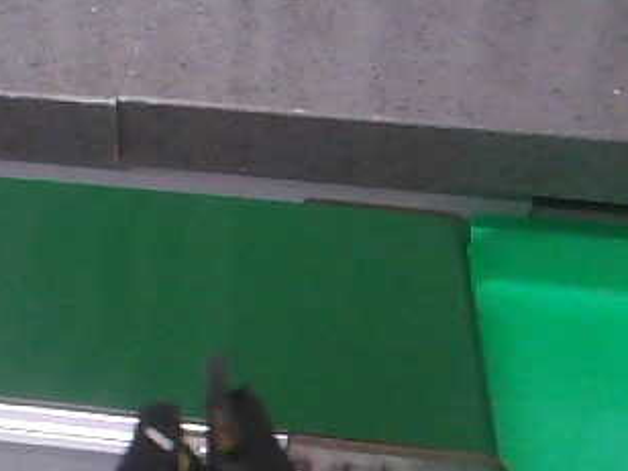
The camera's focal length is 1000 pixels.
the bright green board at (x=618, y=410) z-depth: 0.503m
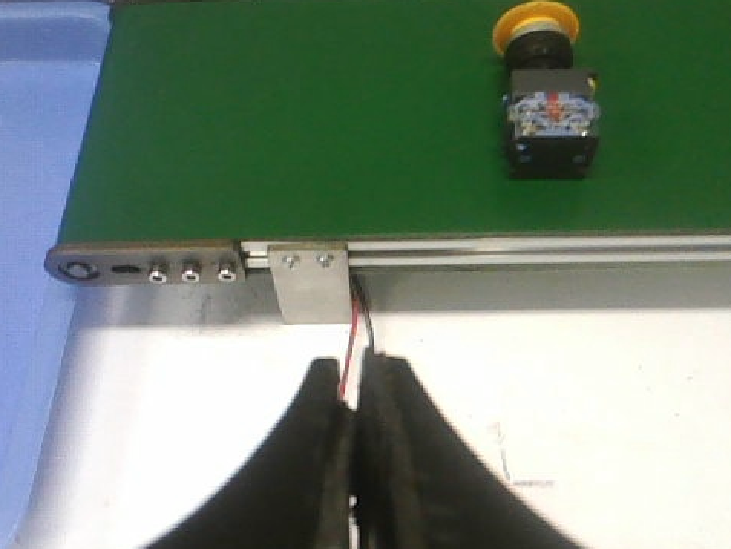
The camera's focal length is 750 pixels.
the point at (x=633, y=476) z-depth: 0.325m
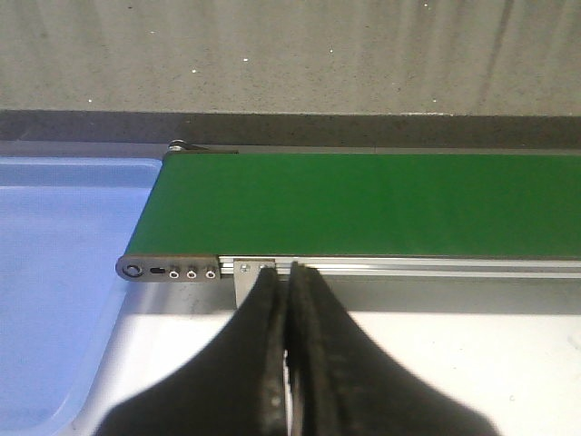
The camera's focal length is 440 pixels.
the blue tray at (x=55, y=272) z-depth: 0.429m
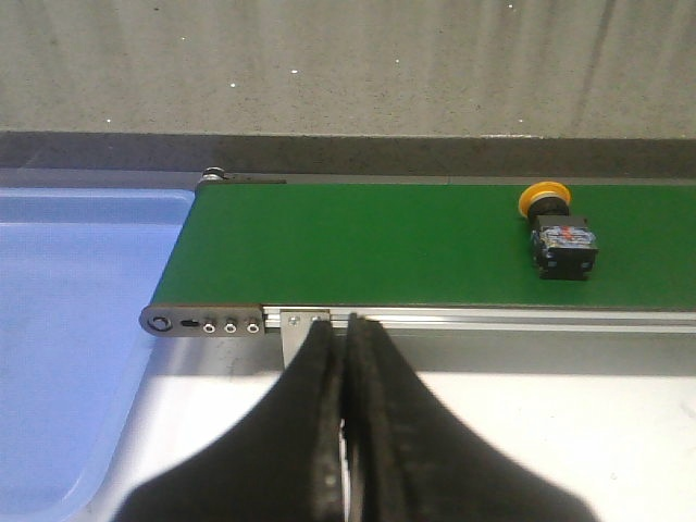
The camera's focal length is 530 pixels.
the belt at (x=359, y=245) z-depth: 0.405m
